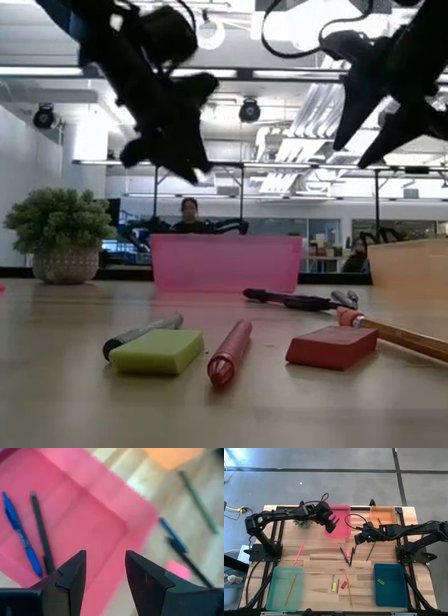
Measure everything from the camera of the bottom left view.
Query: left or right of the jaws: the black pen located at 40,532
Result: My answer: left.
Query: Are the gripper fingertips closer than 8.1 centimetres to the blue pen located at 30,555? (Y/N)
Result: N
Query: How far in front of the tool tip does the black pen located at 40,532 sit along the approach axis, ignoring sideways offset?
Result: About 4.9 inches, forward only.
